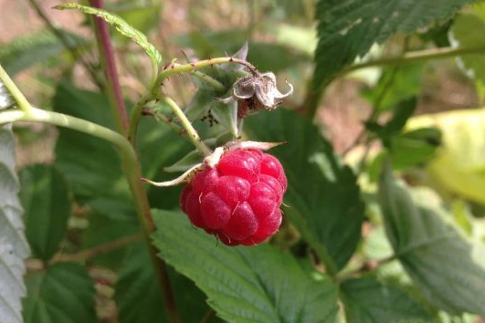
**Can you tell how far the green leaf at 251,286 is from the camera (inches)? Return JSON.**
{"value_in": 7}

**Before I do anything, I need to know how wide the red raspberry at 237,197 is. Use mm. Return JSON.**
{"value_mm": 16}

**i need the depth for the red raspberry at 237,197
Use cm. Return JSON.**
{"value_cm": 14}

